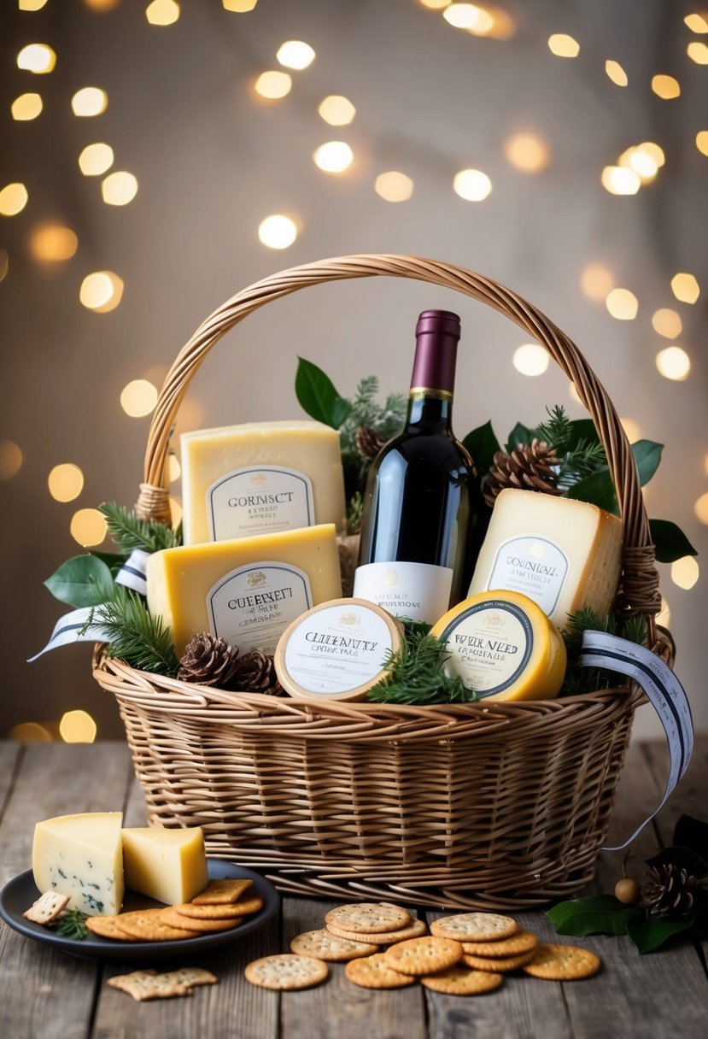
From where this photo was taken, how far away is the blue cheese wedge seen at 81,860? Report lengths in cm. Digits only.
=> 89
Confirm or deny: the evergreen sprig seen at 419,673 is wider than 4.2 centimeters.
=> yes
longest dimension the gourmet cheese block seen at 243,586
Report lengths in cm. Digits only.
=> 12
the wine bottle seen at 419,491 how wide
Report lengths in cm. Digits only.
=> 8
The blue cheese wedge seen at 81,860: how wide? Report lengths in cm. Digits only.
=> 5
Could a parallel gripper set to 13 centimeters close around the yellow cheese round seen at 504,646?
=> yes
